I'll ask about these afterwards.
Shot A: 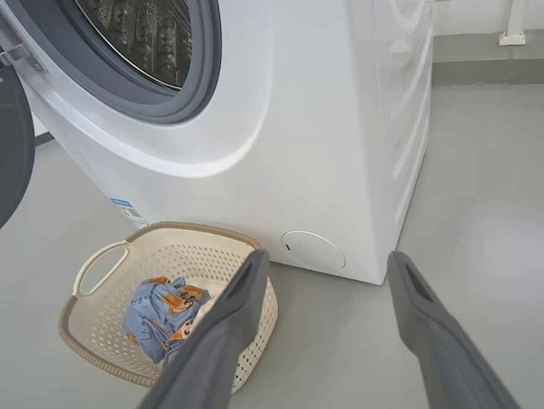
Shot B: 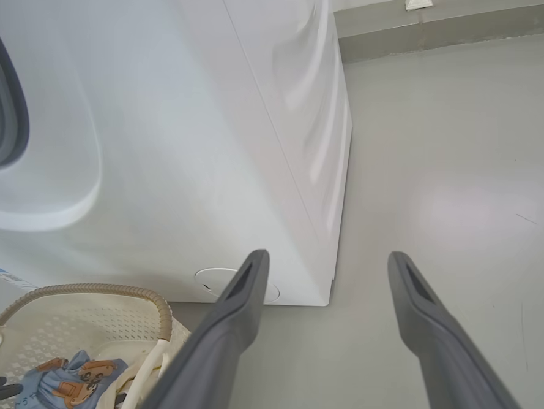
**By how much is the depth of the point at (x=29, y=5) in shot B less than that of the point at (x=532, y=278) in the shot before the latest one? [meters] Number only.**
0.210

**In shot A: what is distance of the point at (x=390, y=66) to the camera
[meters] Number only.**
0.309

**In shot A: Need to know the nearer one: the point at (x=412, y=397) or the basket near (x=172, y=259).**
point at (x=412, y=397)

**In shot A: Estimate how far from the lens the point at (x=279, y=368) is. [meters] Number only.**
0.431

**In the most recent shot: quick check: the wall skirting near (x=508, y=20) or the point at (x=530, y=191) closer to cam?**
point at (x=530, y=191)

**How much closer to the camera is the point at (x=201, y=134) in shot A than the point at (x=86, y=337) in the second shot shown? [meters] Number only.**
0.064

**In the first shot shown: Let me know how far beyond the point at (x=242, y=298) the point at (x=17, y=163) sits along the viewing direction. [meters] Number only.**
0.416

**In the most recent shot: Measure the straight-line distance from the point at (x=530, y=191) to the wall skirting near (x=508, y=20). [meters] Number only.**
0.546

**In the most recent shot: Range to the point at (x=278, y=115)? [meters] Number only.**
0.258

